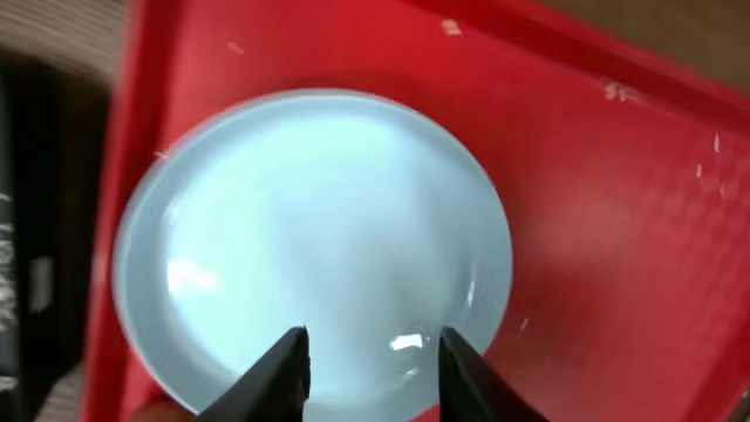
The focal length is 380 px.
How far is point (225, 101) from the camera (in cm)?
16.9
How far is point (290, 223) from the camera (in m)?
0.187
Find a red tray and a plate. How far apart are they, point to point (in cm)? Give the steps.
Red tray: pixel (605, 136), depth ≈ 20.7 cm
Plate: pixel (313, 218), depth ≈ 18.9 cm
Offset in the image plane ≈ 16.3 cm
Depth offset = 20.7 - 18.9 = 1.8 cm
Distance = √(offset in the image plane² + depth offset²) = √(16.3² + 1.8²) = 16.4 cm
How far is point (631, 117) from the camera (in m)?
0.207
